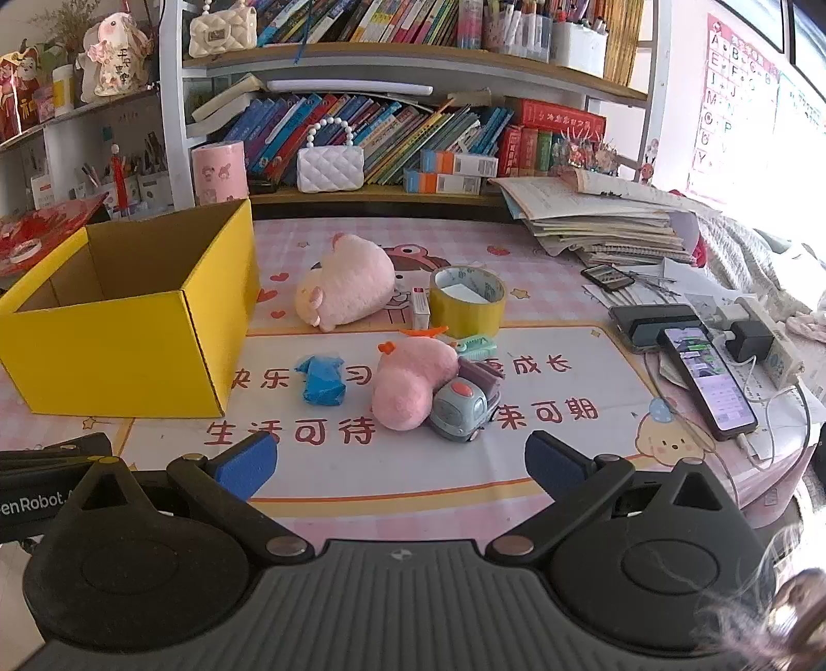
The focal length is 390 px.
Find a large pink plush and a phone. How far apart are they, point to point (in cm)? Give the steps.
Large pink plush: at (346, 281), depth ≈ 36.7 cm
Phone: at (710, 379), depth ≈ 32.3 cm
Gap across the image ≈ 41.0 cm
Depth gap = 36.7 − 32.3 = 4.4 cm
Straight-line distance = √(gap across the image² + depth gap²) = √(41.0² + 4.4²) = 41.2 cm
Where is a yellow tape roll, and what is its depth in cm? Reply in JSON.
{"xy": [467, 299], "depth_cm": 40.9}
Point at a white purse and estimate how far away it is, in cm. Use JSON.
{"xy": [330, 168], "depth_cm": 65.2}
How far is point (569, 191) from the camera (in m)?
0.554
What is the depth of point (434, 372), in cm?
28.4
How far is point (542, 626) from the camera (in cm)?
3.8
